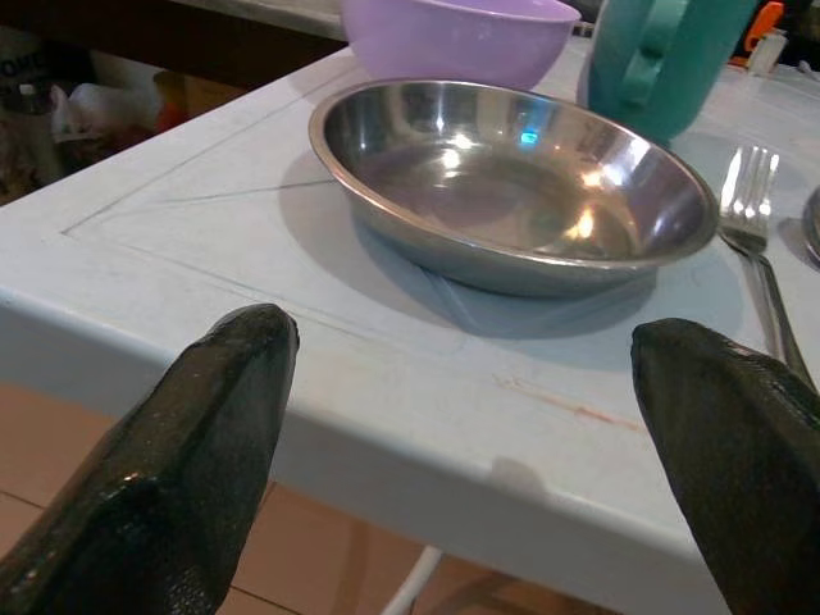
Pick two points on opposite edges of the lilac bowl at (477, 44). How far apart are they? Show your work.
True size ~ 12.7 cm
Opposite edges: (350, 44), (565, 44)
Apparent size = 565 - 350 = 215 px
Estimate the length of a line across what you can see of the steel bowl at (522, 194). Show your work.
True size ~ 14.6 cm
Opposite edges: (315, 151), (713, 234)
Apparent size = sqrt((713 - 315)**2 + (234 - 151)**2) = 407 px
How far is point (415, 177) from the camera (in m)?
0.243
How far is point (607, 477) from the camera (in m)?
0.134
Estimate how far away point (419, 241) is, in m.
0.176
